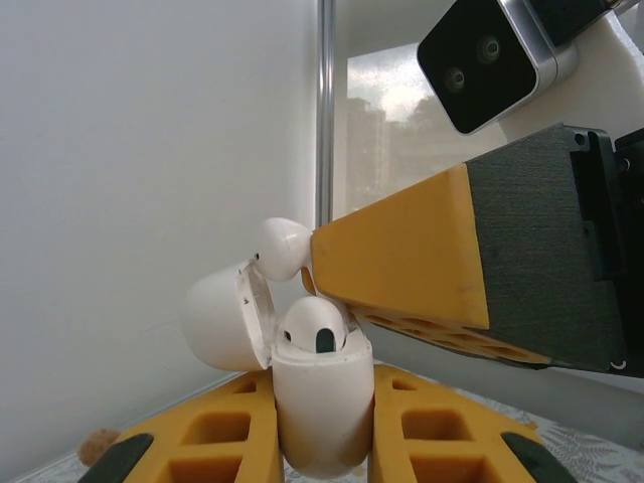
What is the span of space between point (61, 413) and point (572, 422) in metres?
0.869

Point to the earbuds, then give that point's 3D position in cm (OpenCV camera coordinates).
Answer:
(314, 324), at (-0.1, 1.6, 7.5)

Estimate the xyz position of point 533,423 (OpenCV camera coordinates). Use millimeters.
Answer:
(349, 293, 634)

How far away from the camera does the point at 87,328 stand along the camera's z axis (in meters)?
0.611

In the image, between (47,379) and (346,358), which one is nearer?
(346,358)

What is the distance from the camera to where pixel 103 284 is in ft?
2.039

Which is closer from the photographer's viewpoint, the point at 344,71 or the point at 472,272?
the point at 472,272

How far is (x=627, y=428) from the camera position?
2.208 feet

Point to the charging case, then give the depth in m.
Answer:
(320, 423), 0.070 m

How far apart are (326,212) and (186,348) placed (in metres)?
0.427

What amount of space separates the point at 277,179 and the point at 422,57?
0.733m

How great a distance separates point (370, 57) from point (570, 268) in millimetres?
903

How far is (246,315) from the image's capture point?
0.250ft

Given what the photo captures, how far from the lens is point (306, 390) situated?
2.74 inches

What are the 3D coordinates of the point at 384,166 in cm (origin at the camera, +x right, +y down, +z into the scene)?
(15.3, -17.1, 90.1)

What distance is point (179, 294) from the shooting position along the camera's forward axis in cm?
72.8

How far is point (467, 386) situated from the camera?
836 mm

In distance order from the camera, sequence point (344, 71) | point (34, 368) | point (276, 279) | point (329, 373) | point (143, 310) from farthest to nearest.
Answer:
point (344, 71) → point (143, 310) → point (34, 368) → point (276, 279) → point (329, 373)

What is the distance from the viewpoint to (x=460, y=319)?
3.21 inches
